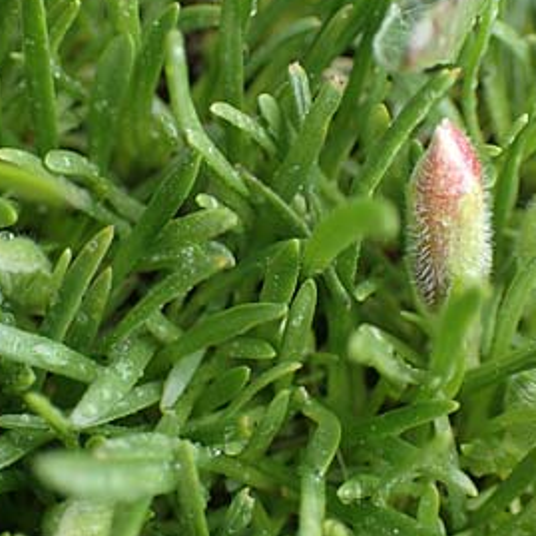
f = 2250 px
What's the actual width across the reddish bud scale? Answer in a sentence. From the image, the width of the reddish bud scale is estimated at 0.5cm.
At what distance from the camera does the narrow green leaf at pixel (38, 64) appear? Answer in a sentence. The narrow green leaf at pixel (38, 64) is at a depth of 13.8cm.
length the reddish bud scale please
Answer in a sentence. Tip to tip, the reddish bud scale measures about 1.1cm.
